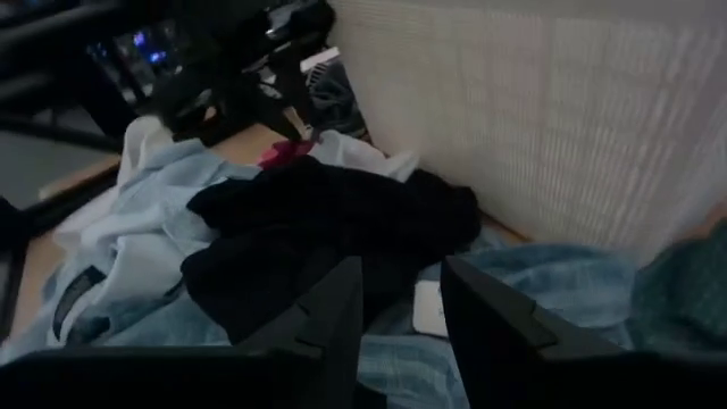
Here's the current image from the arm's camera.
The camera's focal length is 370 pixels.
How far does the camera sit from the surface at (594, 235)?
I'd estimate 25.4 centimetres.
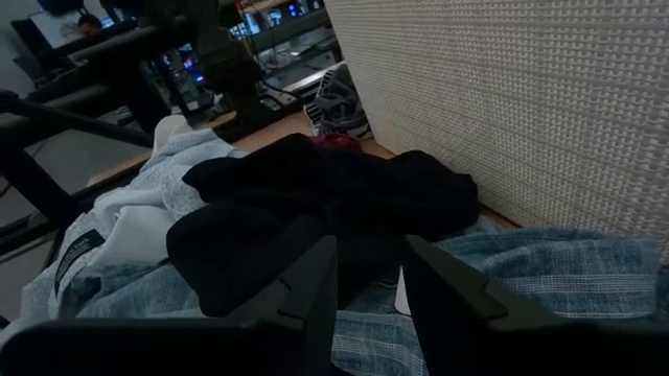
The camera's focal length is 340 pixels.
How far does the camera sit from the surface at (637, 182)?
I'd estimate 17.7 centimetres.
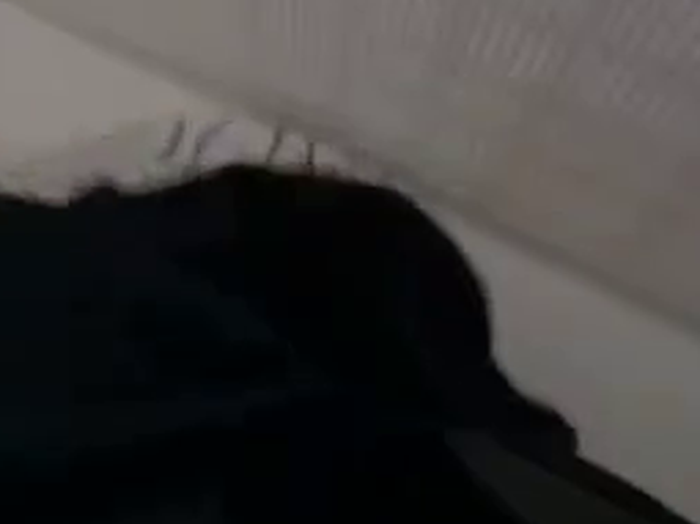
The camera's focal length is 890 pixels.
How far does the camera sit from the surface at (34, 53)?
I'd estimate 28.1 centimetres.
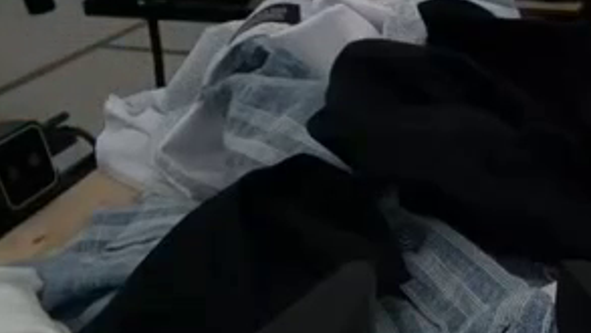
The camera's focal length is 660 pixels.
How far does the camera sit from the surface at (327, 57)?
I'd estimate 35.1 centimetres.
